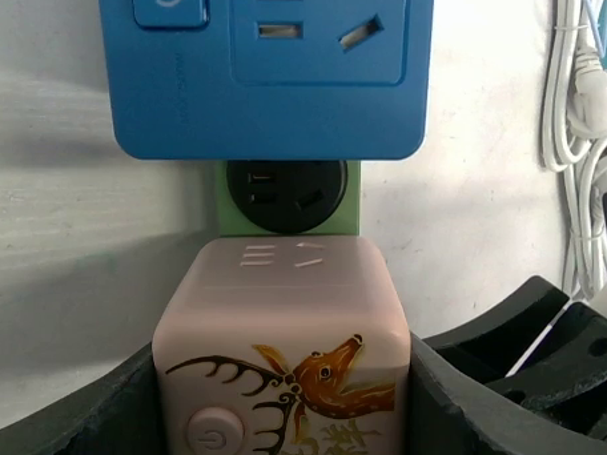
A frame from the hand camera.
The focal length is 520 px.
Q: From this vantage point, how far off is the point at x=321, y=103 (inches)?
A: The camera is 4.3 in from the point at x=321, y=103.
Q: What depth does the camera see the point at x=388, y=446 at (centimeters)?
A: Maybe 11.0 cm.
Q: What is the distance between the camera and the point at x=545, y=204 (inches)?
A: About 15.4 in.
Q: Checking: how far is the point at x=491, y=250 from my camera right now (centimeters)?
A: Maybe 34.6 cm.
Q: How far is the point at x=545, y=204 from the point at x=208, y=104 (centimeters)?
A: Straight line: 34.8 cm.
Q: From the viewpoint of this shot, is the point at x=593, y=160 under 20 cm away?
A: nope
